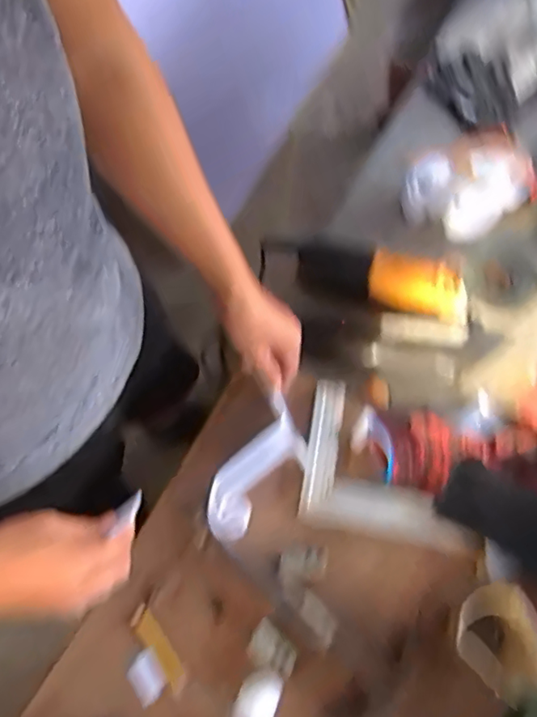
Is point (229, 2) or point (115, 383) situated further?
point (229, 2)

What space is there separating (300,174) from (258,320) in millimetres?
1207

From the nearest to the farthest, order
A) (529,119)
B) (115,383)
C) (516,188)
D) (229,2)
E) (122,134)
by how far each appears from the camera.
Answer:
(122,134)
(115,383)
(516,188)
(529,119)
(229,2)

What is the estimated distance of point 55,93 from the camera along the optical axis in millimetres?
312

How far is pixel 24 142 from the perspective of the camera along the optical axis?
1.014 ft

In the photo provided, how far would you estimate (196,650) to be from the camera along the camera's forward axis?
0.599m

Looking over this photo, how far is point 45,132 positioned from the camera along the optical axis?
1.054 feet

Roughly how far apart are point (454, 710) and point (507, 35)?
2.986 ft

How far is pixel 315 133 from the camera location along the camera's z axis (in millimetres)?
1713

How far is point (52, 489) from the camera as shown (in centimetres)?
64.8

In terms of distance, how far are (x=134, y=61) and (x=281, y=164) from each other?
131.3cm

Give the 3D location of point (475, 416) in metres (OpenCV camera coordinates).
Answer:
(0.250, 0.070, 0.678)

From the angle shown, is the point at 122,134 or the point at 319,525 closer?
the point at 122,134

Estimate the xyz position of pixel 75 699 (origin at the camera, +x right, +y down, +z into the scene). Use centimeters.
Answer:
(-20.5, 36.2, 59.7)

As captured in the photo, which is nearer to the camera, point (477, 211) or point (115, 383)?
point (115, 383)

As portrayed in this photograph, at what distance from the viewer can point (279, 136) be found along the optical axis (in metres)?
1.659

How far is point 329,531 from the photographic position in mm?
624

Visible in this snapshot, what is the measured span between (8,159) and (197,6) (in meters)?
1.528

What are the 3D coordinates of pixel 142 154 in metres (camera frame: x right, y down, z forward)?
(-0.108, -0.175, 0.484)

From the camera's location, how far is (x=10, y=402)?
15.21 inches

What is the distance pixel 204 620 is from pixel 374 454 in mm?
260

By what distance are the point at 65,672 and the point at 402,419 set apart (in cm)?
46.5

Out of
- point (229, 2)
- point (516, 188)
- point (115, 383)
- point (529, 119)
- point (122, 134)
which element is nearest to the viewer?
point (122, 134)
